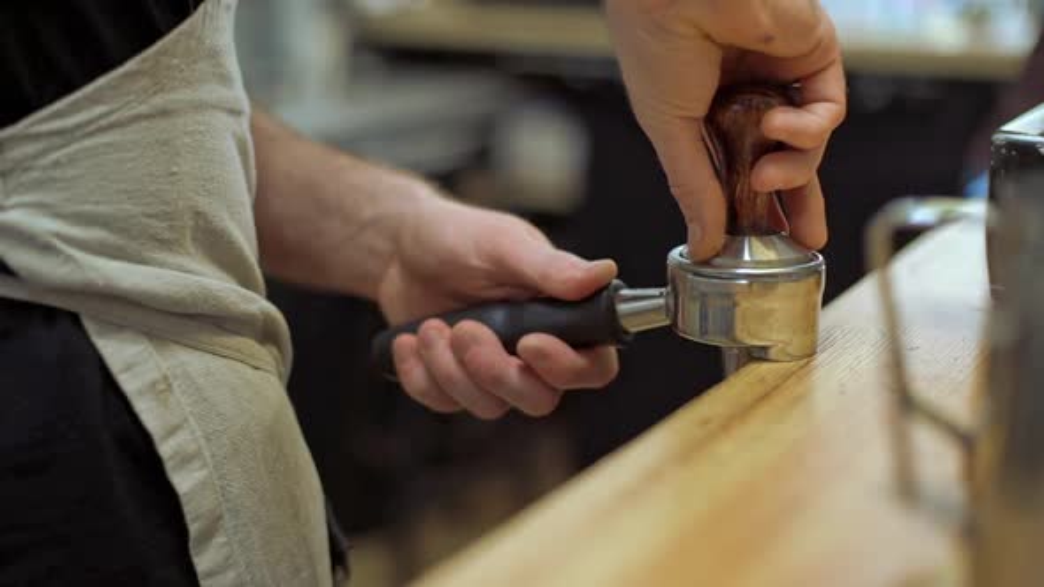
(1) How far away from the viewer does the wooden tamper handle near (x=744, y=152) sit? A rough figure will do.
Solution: Close to 90 cm.
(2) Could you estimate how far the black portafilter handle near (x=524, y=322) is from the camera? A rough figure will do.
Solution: Depth: 100 cm.
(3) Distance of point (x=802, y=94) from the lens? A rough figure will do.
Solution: That's 91 cm.
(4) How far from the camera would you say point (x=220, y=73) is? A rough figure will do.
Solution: I'd say 97 cm.
